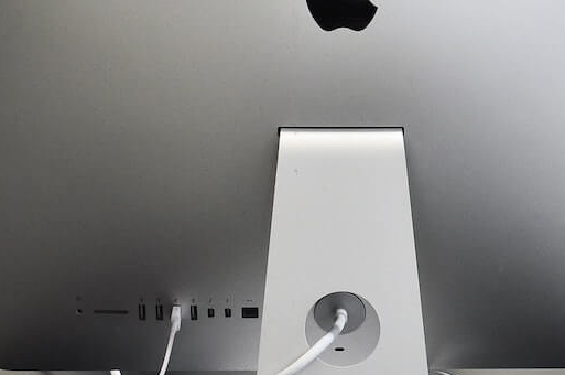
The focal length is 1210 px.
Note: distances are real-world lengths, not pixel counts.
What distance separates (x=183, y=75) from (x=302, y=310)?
8.6 inches

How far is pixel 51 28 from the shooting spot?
102 centimetres

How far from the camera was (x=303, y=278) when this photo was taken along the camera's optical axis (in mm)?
984

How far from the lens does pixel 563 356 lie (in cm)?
107

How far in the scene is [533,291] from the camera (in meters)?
1.04

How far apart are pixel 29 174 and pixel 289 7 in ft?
0.87

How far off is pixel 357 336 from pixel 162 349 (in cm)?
18

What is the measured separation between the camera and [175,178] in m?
1.03

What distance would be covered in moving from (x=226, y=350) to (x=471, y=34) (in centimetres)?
35

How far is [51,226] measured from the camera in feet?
3.44

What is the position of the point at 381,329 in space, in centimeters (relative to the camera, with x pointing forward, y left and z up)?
(98, -8, -11)

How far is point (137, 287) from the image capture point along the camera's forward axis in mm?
1052

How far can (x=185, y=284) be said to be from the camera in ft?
3.44

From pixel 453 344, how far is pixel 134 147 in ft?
1.07

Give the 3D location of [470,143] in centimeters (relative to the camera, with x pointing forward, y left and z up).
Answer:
(102, -16, 4)

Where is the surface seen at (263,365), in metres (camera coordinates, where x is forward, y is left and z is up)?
(0.98, 0.01, -0.14)

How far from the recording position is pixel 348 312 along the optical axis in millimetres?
994

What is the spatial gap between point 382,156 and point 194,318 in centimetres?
22
